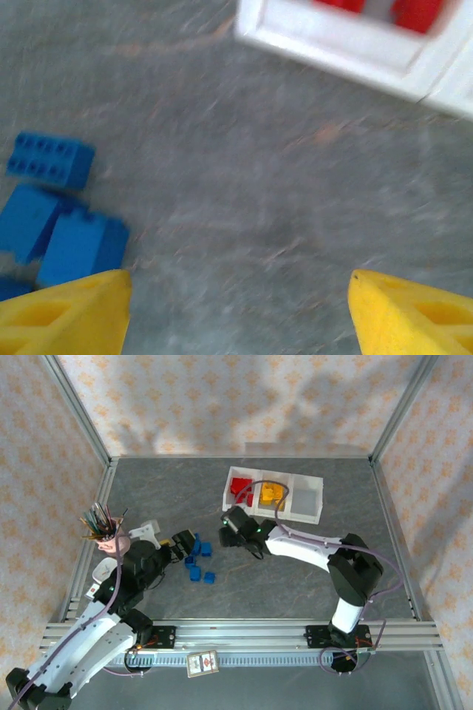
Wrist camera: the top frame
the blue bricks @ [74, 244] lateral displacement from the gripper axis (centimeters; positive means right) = -10
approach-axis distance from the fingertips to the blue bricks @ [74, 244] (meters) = 0.06
